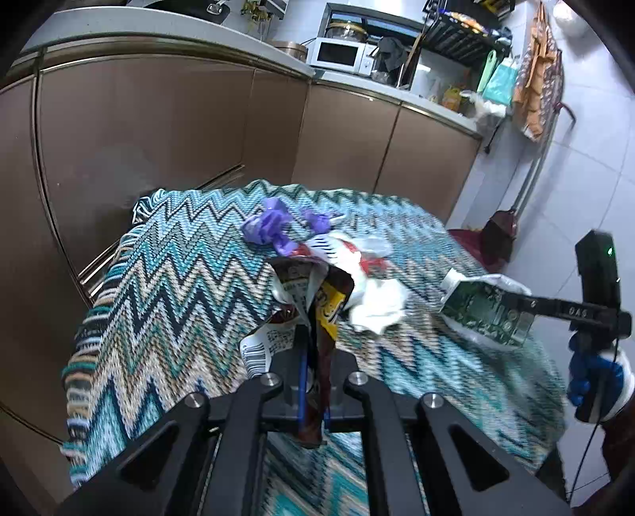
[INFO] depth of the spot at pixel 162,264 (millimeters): 239
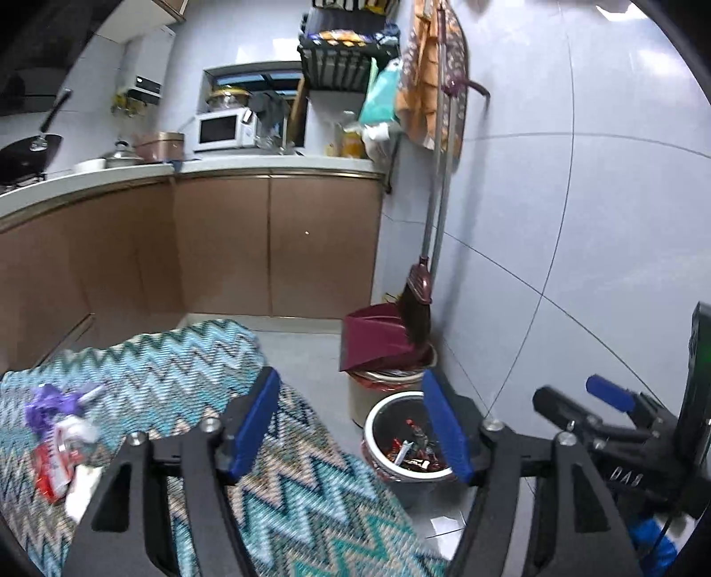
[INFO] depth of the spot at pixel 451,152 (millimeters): 547
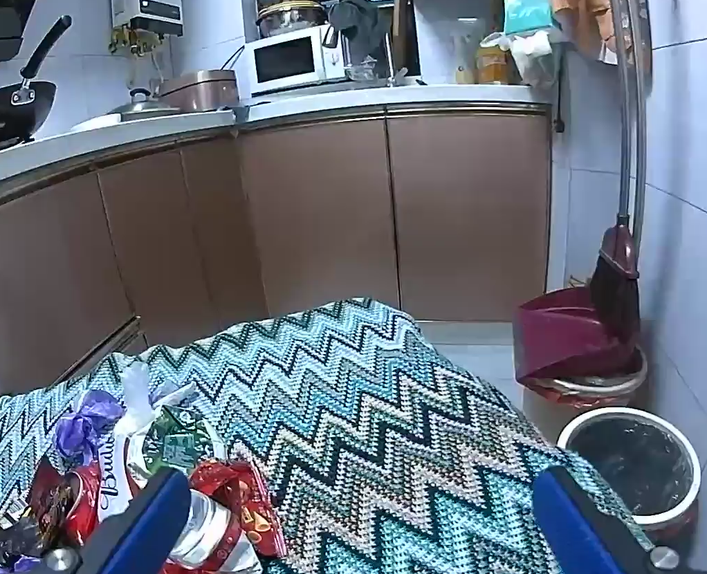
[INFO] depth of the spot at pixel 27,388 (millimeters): 493
